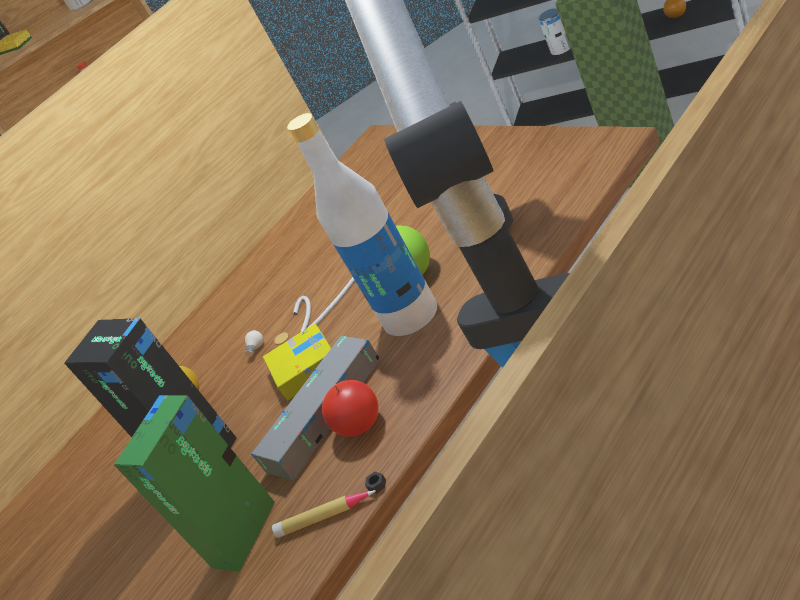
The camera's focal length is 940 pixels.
**Question:** What's the camera depth reading for the bulb at pixel [253, 342]?
**Answer:** about 127.2 cm

**Question:** I need to know if the marker at pixel [318, 514] is closer than 200 cm to the camera.
**Answer:** yes

**Question:** Figure out whether the surface at [799, 83] or the surface at [337, 165] is nearer the camera.
**Answer:** the surface at [799, 83]

**Question:** So which is further, the box at pixel [307, 409] or the surface at [569, 565]?
**Answer:** the box at pixel [307, 409]

**Question:** In three-dimensional space, how far apart are the box at pixel [307, 409] and the marker at pixel [318, 514]?
**Answer:** about 14.1 cm

**Question:** How far is the surface at [245, 133] to the bulb at pixel [253, 342]?
**Answer:** about 53.1 cm

**Question:** Depth estimate for the surface at [238, 447], please.
**Answer:** about 114.8 cm

**Question:** What distance separates the surface at [311, 439] from the camera?
**Answer:** about 107.8 cm

